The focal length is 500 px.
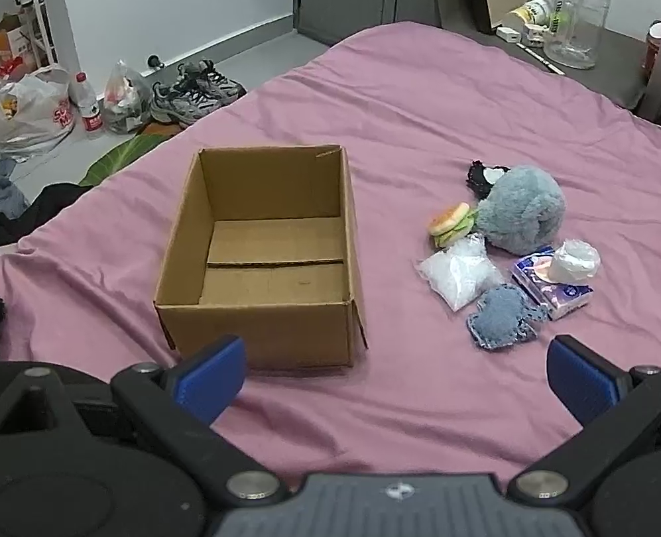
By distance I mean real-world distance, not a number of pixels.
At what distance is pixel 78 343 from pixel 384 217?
1.149 ft

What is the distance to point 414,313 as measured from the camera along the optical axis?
0.450 m

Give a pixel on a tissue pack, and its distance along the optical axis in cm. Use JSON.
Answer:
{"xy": [553, 288], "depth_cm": 43.0}

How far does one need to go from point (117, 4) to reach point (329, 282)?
1.292 metres

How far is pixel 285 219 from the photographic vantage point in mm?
535

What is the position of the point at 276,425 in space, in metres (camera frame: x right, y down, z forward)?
(-0.045, 0.126, 0.380)

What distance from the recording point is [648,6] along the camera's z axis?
90.2cm

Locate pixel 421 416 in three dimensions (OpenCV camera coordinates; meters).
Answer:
(0.070, 0.120, 0.382)

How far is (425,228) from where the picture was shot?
521 millimetres

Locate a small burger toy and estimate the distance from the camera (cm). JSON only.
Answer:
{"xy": [453, 223], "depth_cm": 46.6}

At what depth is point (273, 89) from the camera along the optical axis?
0.708 m

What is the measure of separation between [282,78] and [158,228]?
0.337 metres

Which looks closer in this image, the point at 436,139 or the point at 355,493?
the point at 355,493

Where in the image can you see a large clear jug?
[576,20]

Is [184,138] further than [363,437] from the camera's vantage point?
Yes

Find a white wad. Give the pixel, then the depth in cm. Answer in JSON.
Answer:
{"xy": [574, 260], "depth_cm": 40.0}

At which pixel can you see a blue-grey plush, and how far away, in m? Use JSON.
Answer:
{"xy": [523, 209], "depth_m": 0.442}

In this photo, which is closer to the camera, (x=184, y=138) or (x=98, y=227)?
(x=98, y=227)

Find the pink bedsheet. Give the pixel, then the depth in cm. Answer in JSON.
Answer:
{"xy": [470, 113], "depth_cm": 66.4}

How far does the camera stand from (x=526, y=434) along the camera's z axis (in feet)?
1.191

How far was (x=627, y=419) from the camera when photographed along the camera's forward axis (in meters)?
0.071

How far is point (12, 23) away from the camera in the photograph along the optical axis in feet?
4.645

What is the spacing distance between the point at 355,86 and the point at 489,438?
546 mm
